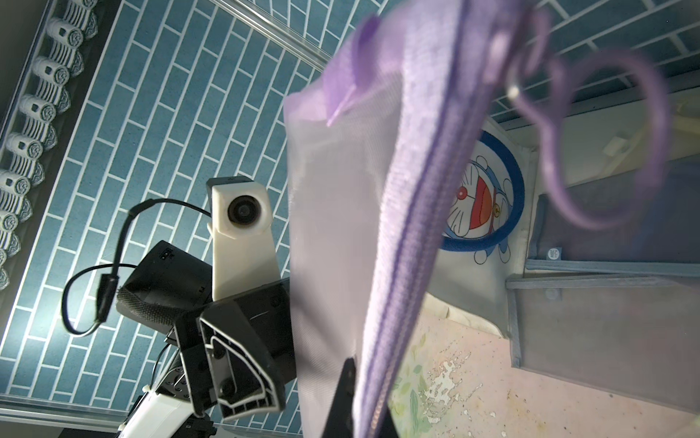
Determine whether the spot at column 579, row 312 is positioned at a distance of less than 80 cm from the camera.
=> yes
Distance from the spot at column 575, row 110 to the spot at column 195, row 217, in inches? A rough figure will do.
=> around 31 in
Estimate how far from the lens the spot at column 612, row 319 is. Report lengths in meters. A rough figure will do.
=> around 0.27 m
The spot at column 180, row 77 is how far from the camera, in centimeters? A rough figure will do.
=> around 56 cm
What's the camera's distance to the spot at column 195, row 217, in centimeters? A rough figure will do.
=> around 61 cm
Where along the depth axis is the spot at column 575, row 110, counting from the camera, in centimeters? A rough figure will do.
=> around 40 cm
